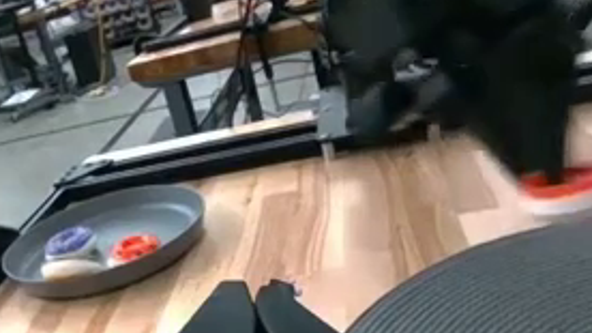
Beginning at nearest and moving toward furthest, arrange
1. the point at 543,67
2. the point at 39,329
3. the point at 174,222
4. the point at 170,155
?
the point at 543,67 → the point at 39,329 → the point at 174,222 → the point at 170,155

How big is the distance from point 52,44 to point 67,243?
4.584m

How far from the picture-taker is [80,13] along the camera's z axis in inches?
192.34

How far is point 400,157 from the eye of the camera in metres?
0.727

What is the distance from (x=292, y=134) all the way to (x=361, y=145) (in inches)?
3.81

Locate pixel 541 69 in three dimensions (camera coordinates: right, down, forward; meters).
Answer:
(0.121, -0.048, 0.372)

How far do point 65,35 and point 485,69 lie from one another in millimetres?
4826

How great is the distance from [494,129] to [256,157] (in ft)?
1.432

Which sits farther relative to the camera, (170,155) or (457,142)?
(170,155)

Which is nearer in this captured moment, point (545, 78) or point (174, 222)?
point (545, 78)

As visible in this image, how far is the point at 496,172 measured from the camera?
0.639m

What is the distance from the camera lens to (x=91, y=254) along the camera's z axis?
2.050 ft

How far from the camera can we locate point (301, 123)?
32.84 inches

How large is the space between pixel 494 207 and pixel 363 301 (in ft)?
0.507

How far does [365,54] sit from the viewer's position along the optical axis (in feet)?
1.240

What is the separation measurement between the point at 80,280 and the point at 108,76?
4492 mm

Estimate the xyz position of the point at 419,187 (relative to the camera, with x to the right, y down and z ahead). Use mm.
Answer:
(107, 20, 644)

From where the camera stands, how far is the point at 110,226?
2.314 ft

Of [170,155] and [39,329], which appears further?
[170,155]

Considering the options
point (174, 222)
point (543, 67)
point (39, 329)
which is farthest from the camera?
point (174, 222)

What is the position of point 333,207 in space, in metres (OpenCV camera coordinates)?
(0.032, 0.038, 0.643)

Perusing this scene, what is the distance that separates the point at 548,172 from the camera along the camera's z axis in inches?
15.38

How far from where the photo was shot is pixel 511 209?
0.570m
